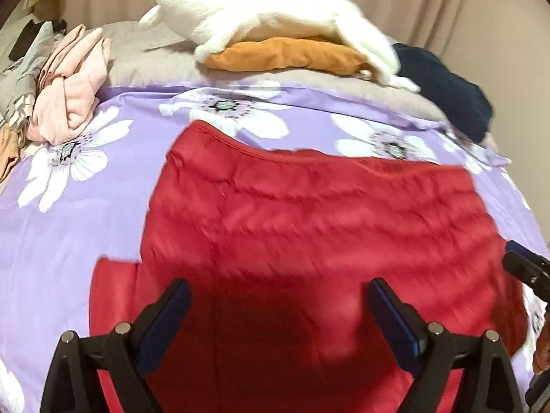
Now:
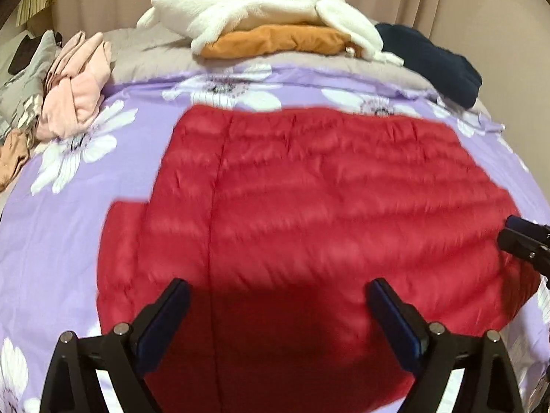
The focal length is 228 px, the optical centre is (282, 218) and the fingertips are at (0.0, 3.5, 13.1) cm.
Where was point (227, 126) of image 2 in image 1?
[227, 160]
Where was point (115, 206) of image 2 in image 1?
[102, 262]
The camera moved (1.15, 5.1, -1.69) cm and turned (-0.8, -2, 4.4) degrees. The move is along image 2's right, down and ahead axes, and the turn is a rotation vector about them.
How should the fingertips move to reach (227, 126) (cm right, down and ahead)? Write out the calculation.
In image 1: (227, 160)
Lens distortion: too large to triangulate
Depth: about 19.1 cm
Right of the camera: about -5.0 cm
Down from the camera: about -8.4 cm
From the fingertips = (right, down, depth) - fingertips = (-5.0, -8.4, 19.1) - (0.0, 3.5, 13.1) = (-5.0, -11.9, 6.0) cm
If I closed now, would that point be between the fingertips? no
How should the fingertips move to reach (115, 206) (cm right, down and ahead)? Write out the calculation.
In image 1: (102, 262)
Lens distortion: too large to triangulate
Depth: about 14.8 cm
Right of the camera: about -13.5 cm
Down from the camera: about -1.0 cm
From the fingertips = (right, down, depth) - fingertips = (-13.5, -1.0, 14.8) - (0.0, 3.5, 13.1) = (-13.5, -4.5, 1.7) cm
If I closed now, would that point be between the fingertips? no
